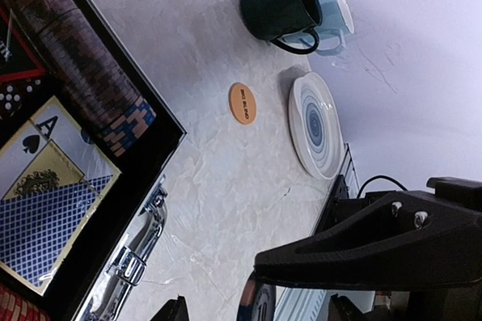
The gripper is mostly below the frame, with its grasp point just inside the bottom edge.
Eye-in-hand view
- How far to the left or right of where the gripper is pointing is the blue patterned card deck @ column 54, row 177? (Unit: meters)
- The left/right displacement of the blue patterned card deck @ column 54, row 177 relative to the tool tip is 0.108 meters left.
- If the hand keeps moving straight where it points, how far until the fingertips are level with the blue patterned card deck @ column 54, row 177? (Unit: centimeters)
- Counting only the direction the gripper points, the blue patterned card deck @ column 54, row 177 is ahead of the jaw tips by 5.1 centimeters.
